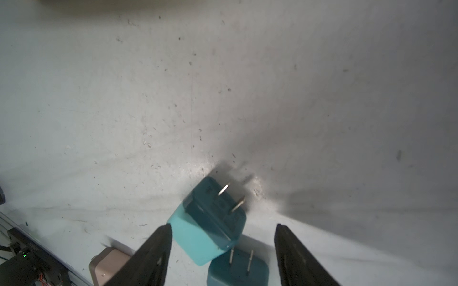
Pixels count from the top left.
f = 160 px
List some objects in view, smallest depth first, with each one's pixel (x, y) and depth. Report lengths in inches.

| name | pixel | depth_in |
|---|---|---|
| teal power adapter | [208, 223] | 4.0 |
| teal power adapter | [236, 267] | 4.5 |

